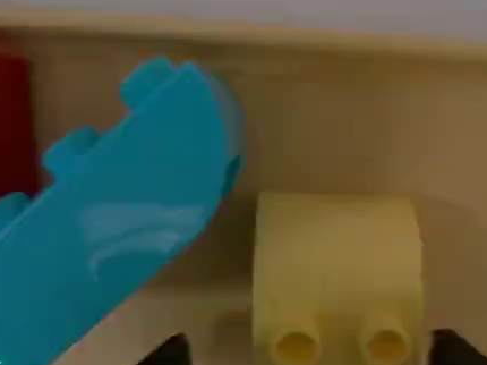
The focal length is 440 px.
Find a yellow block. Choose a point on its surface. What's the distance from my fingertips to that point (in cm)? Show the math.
Where the fingertips would meet: pixel (313, 356), depth ≈ 9.5 cm
Yellow block: pixel (338, 261), depth ≈ 8.1 cm
Ahead = object depth - fingertip depth = 8.1 - 9.5 = -1.4 cm
Right of the fingertips ≈ 0.4 cm
Down from the fingertips ≈ -2.2 cm
Distance = √(ahead² + right² + down²) = √((-1.4)² + 0.4² + (-2.2)²) = 2.6 cm
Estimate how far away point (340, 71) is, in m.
0.10
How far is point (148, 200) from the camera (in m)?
0.06
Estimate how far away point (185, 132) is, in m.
0.06
